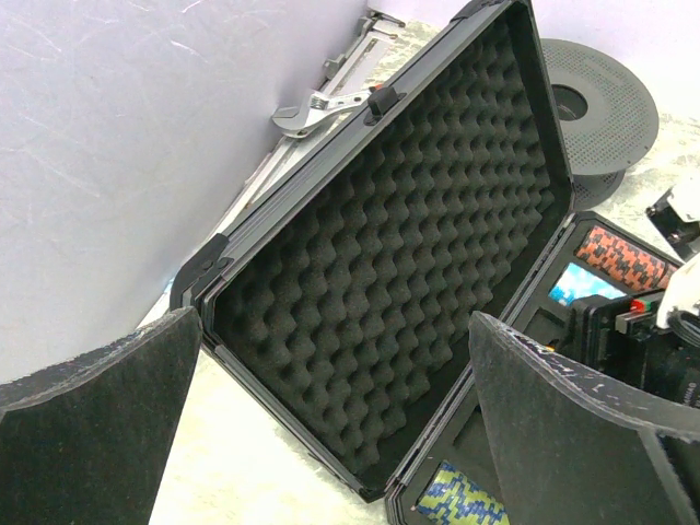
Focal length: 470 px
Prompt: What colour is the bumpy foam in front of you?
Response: The bumpy foam is dark grey, almost black.

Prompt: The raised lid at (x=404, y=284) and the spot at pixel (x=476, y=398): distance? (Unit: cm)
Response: approximately 11.1cm

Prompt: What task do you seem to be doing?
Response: Opening or closing a case

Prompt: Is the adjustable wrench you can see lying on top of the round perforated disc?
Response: No, it's behind the case, near the grey panel.

